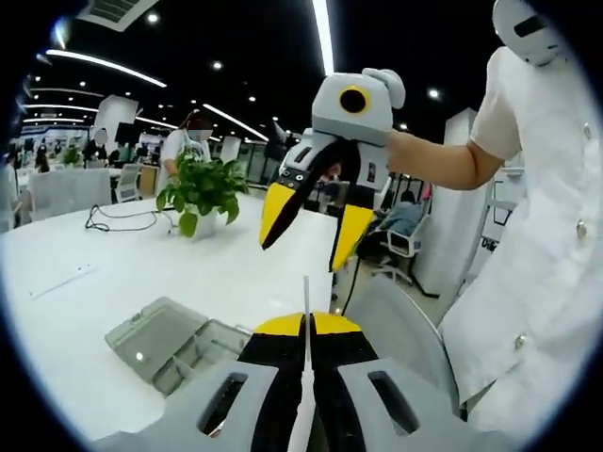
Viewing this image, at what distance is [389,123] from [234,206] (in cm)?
62.8

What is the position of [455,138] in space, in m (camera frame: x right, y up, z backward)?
(2.288, 1.318, -2.182)

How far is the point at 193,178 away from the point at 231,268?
345mm

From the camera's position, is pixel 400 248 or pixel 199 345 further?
pixel 400 248

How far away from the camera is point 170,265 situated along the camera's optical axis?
1.458ft

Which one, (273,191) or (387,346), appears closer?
(273,191)

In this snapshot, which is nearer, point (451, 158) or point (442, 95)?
point (451, 158)

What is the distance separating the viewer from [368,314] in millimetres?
317

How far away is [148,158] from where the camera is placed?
3.974m

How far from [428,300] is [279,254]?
2297 mm

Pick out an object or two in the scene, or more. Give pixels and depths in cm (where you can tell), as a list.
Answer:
- divider [306, 294]
- box [174, 340]: 21.5 cm

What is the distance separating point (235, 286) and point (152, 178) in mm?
4882

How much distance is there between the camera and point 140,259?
40.7 cm

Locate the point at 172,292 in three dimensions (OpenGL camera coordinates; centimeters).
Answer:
(-29.4, -14.9, -34.9)

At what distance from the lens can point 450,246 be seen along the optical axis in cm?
190.9

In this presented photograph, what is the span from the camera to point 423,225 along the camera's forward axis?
2.180m

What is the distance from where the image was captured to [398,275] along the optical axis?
271.7cm

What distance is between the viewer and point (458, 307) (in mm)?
177
